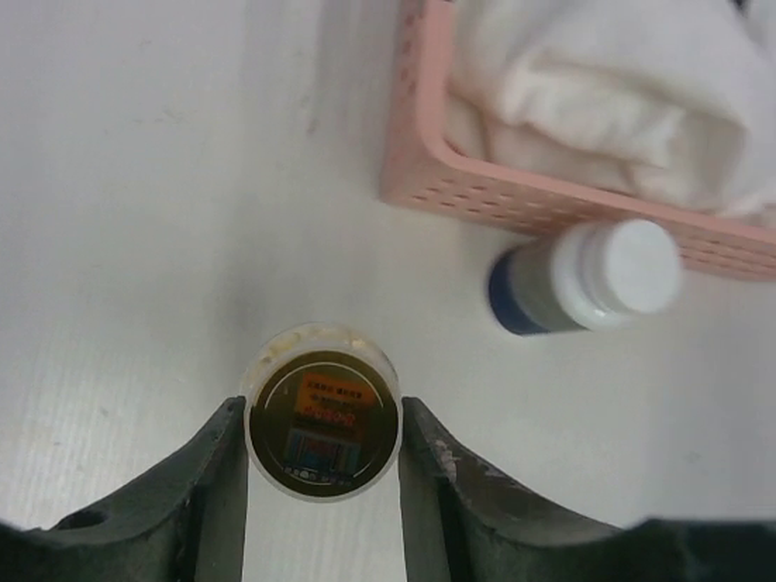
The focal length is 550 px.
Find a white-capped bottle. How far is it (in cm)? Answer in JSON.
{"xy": [586, 276], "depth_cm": 22.9}
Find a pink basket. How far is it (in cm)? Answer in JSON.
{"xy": [438, 157], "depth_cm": 20.8}
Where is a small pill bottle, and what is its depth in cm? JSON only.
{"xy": [323, 436], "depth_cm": 12.9}
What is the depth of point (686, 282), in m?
0.341
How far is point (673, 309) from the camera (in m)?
0.337
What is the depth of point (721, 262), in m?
0.310
